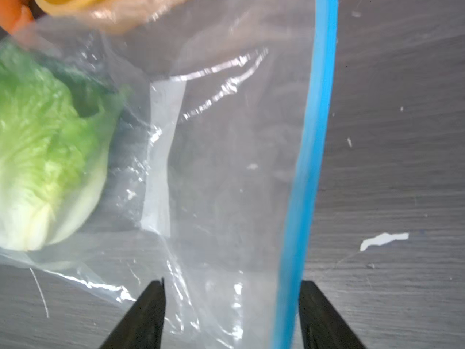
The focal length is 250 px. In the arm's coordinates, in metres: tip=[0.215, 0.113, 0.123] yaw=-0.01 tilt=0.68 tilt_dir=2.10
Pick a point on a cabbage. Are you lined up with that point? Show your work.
Cabbage: pixel (50, 114)
Going straight down, the gripper lands at: (291, 236)
Offset right in the image ≈ -0.157 m
Offset up in the image ≈ 0.084 m
Image right, in the arm's axes = (cos(yaw), sin(yaw)) = (cos(-0.01), sin(-0.01)) = (1.000, -0.010)
Image up, in the arm's axes = (-sin(yaw), cos(yaw)) = (0.010, 1.000)
Move = offset right × image right + offset up × image up = -0.157 × (1.000, -0.010) + 0.084 × (0.010, 1.000) = (-0.156, 0.086) m
Goal = tip + move = (0.215, 0.113) + (-0.156, 0.086) = (0.059, 0.199) m
Distance to move = √((-0.156)² + 0.086²) = 0.178 m
Lined up (within 0.02 m)? 0.178 ≥ 0.02, so no
